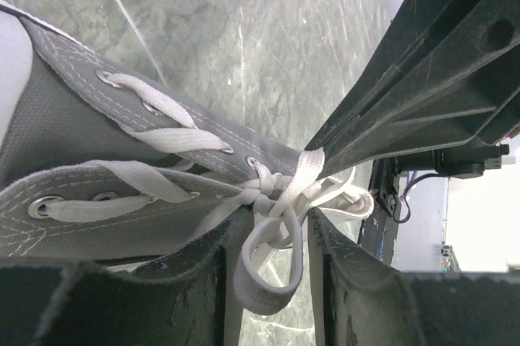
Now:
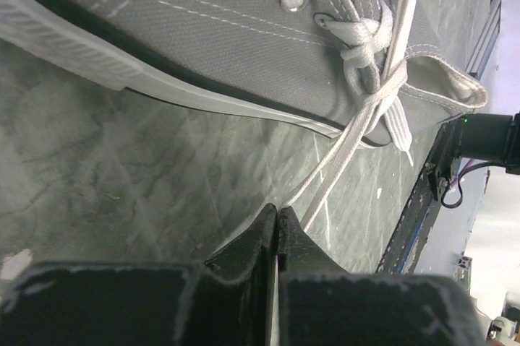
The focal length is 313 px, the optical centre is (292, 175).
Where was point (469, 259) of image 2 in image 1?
[450, 247]
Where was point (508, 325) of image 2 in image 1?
hidden
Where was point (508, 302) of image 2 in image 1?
[510, 266]
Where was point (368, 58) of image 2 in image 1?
[250, 195]
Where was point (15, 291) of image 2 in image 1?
on the gripper
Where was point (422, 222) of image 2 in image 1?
[382, 241]
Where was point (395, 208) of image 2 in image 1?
hidden
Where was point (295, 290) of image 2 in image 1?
on the gripper
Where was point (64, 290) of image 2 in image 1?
on the gripper
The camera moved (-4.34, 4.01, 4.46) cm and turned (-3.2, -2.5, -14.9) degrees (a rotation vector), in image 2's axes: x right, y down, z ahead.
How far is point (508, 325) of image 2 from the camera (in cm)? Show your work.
In image 1: hidden, so can't triangulate
Estimated depth ~ 203.4 cm
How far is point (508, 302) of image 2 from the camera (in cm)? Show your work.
In image 1: (510, 266)
Lens distortion: small
Corrected for the turn = (510, 266) rotated by (3.2, 2.5, 14.9) degrees = (497, 305)
Shift in x = 497 - 508 = -11 px
Pixels from centre = 497 - 292 = 205 px
Depth = (focal length * move right - pixels from centre * move ahead) / shift = (313 * (-4.34) - 205 * 4.46) / (-11) = (-1358.42 - 914.3) / (-11) = -2272.72 / (-11) = 206.6 cm
